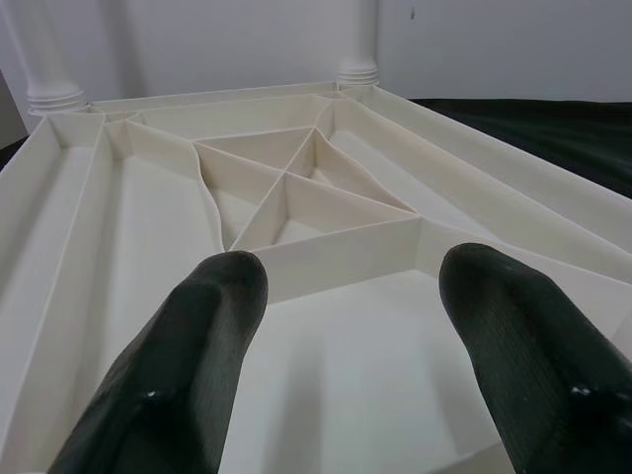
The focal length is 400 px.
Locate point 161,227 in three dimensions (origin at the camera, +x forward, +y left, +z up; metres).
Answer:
(0.262, 0.105, 0.008)

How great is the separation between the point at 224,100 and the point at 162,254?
271 mm

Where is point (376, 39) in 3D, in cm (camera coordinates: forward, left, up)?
(50.4, -7.3, 25.7)

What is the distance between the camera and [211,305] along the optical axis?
0.228 ft

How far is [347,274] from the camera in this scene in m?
0.22

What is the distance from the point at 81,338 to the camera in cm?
17.5

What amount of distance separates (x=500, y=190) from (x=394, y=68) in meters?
0.33

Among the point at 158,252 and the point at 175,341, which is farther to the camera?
the point at 158,252

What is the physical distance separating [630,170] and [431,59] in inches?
11.59

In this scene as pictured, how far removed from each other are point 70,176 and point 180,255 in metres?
0.17

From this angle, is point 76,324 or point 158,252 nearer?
point 76,324

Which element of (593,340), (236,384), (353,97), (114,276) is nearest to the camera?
(593,340)

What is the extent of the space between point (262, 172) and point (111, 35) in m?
0.34

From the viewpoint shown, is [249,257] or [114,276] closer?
[249,257]

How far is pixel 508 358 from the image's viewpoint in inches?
2.85

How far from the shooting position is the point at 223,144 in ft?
1.05

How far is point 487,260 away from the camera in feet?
0.28

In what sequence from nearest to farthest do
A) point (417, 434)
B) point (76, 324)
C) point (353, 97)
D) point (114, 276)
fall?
point (417, 434) → point (76, 324) → point (114, 276) → point (353, 97)

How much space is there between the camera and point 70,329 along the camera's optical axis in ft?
0.56

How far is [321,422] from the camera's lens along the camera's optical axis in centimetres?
15.2

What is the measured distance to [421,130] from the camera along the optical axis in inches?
15.27

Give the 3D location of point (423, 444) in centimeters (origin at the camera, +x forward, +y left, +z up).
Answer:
(13.9, -3.6, -7.2)

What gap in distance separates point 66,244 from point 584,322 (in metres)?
0.21
